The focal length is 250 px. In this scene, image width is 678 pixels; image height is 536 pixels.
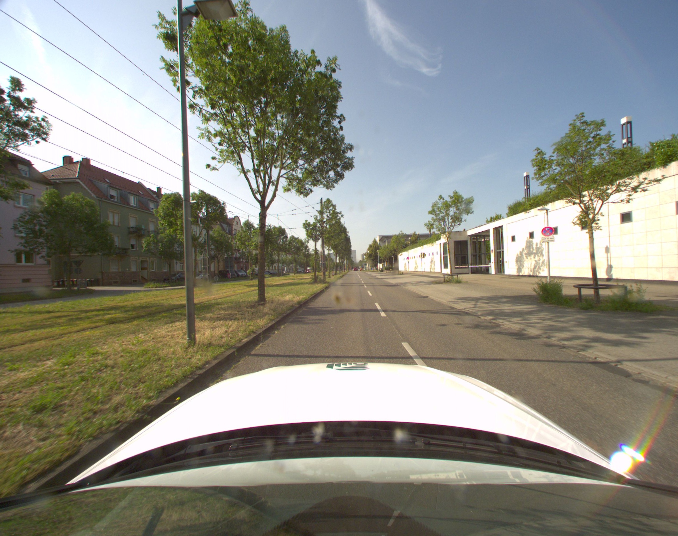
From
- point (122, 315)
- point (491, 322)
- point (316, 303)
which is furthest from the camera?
point (316, 303)

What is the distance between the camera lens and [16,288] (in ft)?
86.6

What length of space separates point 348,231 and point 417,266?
2004 cm

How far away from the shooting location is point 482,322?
270 inches

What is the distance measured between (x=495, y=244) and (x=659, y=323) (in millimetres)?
22932

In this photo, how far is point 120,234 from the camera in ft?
126

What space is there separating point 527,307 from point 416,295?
18.1 ft

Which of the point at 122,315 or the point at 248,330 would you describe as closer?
the point at 248,330

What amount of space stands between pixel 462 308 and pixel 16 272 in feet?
138

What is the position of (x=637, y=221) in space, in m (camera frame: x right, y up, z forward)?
(15.33, 2.32, 13.24)

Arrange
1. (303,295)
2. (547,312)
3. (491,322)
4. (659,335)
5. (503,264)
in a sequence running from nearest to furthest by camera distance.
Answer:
(659,335), (491,322), (547,312), (303,295), (503,264)

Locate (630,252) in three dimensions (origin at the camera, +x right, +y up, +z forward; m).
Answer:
(15.39, 0.73, 13.62)

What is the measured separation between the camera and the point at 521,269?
22560mm

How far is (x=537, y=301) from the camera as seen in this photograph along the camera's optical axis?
9417mm

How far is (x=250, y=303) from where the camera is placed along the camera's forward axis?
9034mm

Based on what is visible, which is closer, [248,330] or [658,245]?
[248,330]

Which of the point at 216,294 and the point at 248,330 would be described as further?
the point at 216,294

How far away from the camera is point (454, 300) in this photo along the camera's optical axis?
1107cm

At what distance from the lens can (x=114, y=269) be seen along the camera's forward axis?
123ft

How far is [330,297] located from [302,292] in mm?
1662

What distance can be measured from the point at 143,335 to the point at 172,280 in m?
39.4

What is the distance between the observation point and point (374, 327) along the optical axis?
252 inches

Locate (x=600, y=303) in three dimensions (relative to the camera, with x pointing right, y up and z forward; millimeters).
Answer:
(7939, -1123, 7843)
